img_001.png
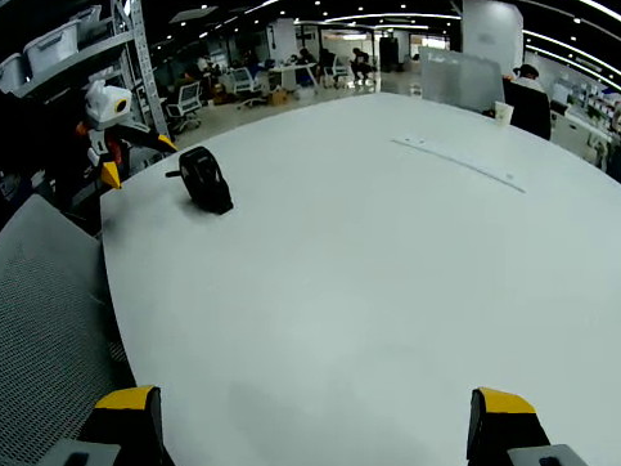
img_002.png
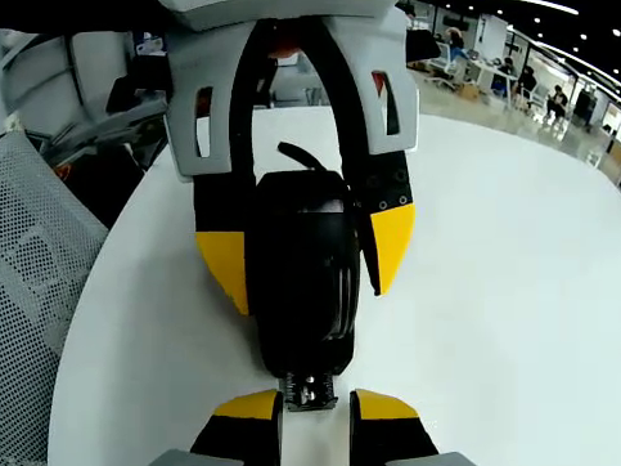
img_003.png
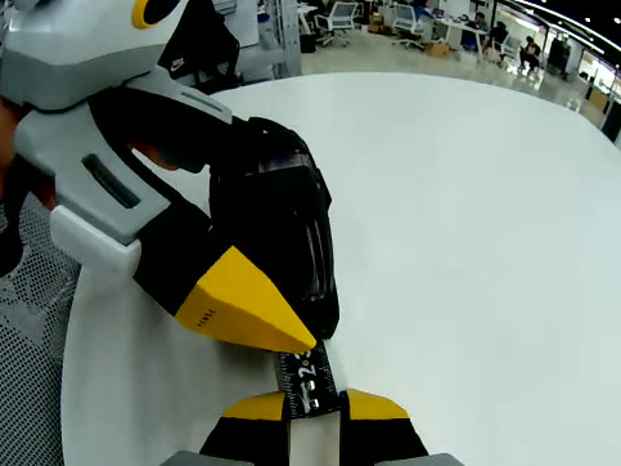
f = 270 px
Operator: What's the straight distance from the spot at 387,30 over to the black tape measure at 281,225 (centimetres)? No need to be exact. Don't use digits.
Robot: four hundred ninety-nine centimetres
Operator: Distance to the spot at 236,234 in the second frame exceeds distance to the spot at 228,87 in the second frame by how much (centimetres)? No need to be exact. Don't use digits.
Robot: two centimetres
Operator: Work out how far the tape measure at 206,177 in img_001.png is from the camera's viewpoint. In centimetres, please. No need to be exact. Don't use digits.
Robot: thirty-five centimetres
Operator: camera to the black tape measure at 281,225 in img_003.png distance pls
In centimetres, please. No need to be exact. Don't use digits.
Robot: nine centimetres
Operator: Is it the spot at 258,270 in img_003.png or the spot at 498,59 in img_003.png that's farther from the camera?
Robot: the spot at 498,59 in img_003.png
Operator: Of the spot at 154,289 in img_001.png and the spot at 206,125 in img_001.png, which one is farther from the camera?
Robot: the spot at 206,125 in img_001.png
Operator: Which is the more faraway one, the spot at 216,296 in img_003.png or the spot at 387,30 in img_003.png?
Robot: the spot at 387,30 in img_003.png
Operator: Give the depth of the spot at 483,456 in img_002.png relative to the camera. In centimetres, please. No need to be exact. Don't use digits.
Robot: nine centimetres
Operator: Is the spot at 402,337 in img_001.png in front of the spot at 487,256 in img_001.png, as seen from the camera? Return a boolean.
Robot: true
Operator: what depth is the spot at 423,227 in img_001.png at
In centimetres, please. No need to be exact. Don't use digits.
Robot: thirty-one centimetres
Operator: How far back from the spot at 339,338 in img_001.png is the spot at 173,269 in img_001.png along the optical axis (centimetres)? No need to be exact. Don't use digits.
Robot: eight centimetres
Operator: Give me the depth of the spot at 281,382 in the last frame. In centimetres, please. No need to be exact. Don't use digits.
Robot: eleven centimetres
